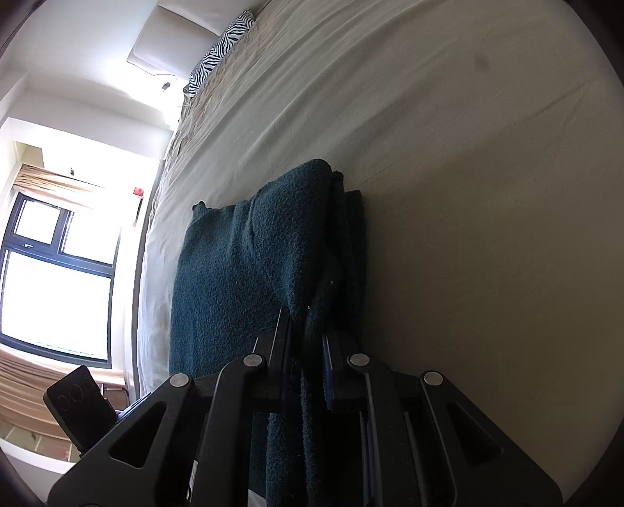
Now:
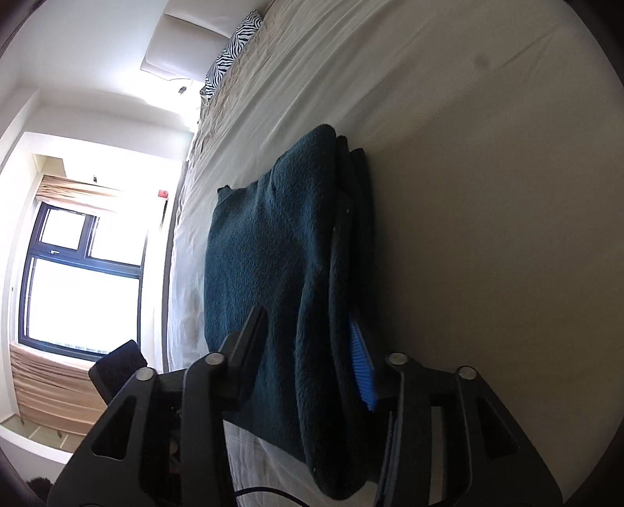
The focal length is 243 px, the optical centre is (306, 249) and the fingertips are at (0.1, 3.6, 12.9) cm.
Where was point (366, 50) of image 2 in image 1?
[375, 65]
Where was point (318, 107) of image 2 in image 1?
[309, 124]
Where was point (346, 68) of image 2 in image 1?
[349, 84]
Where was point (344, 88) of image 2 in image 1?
[346, 107]
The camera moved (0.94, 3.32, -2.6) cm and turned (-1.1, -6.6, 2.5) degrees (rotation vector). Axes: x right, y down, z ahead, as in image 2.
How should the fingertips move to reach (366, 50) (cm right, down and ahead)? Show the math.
Same point in image 1: (375, 65)
Lens distortion: too large to triangulate
Depth by eye ~ 19.2 cm
Right of the camera ~ 6.5 cm
Down from the camera ~ -21.8 cm
From the fingertips = (right, down, depth) - fingertips = (6.5, -21.8, 19.2) - (0.1, 3.6, 12.9) = (6.4, -25.4, 6.3) cm
Would the fingertips close on that exact spot? no
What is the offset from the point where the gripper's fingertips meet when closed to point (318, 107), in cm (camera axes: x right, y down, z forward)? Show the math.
Same point in image 1: (309, 124)
Lens distortion: too large to triangulate
Depth by eye ~ 24.5 cm
Right of the camera ~ 1.3 cm
Down from the camera ~ -16.3 cm
From the fingertips = (right, down, depth) - fingertips = (1.3, -16.3, 24.5) - (0.1, 3.6, 12.9) = (1.2, -19.9, 11.6) cm
Would the fingertips close on that exact spot? no
